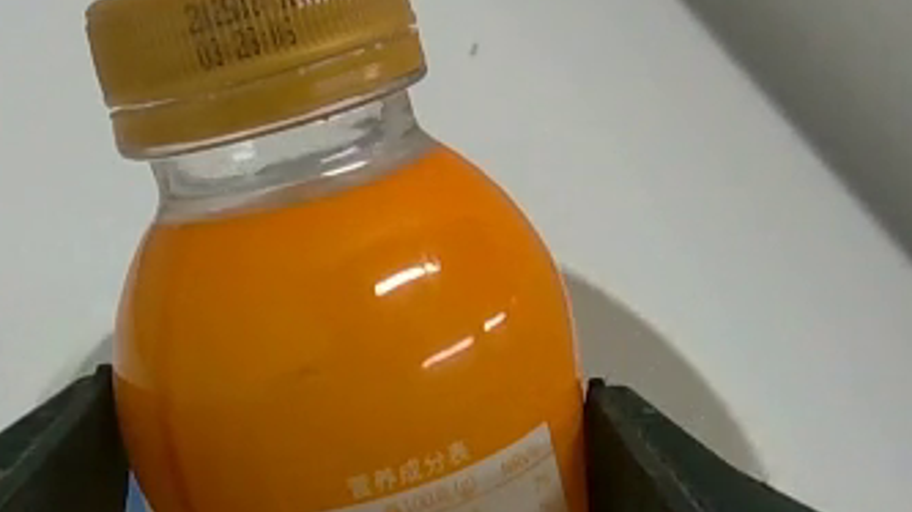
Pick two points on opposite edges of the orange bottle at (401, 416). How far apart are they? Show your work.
Real span ~ 5.7 cm
Edges: (135, 478), (581, 375)
Span in the image = sqrt((581 - 135)**2 + (478 - 375)**2) = 458 px
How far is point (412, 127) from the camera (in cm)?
13.6
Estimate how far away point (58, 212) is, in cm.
52.5
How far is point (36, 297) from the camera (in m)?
0.500
